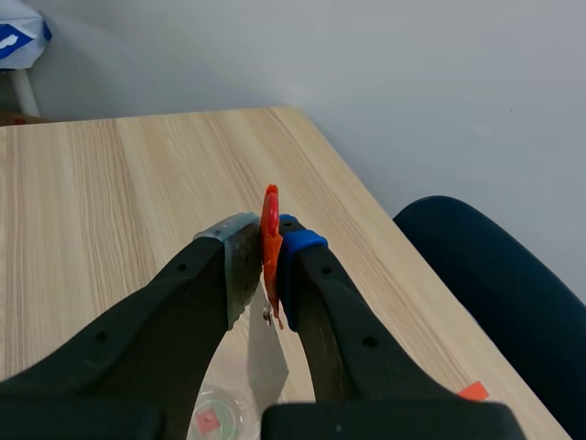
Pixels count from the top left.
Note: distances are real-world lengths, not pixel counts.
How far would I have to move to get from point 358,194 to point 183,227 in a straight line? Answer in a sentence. My estimate is 12.4 inches.
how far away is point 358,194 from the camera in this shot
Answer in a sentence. Its depth is about 25.9 inches.
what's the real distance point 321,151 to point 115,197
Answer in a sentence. I'd say 15.3 inches.
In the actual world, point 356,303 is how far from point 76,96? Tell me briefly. Looks like 40.4 inches.
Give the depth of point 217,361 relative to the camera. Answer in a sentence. Its depth is about 15.9 inches.
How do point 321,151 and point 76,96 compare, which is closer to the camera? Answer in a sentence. Point 321,151 is closer to the camera.
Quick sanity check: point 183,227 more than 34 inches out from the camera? No.
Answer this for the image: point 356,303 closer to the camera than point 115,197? Yes.
